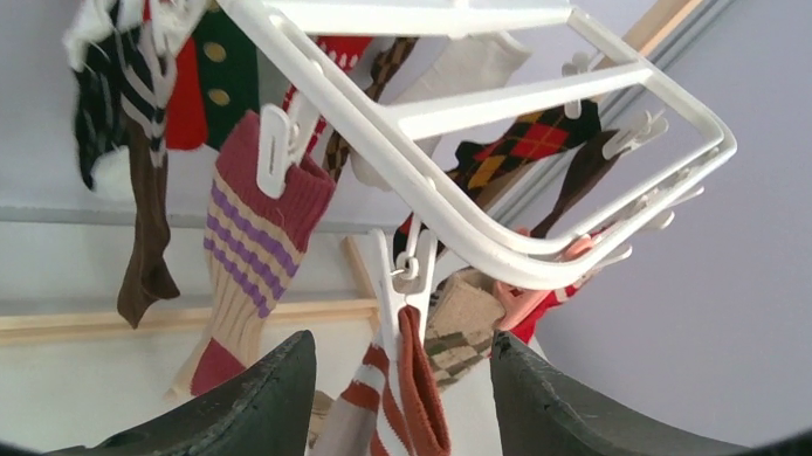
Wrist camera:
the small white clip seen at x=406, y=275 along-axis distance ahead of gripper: 5.0 centimetres
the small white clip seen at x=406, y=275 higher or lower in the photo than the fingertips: higher
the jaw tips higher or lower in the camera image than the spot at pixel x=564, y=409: higher
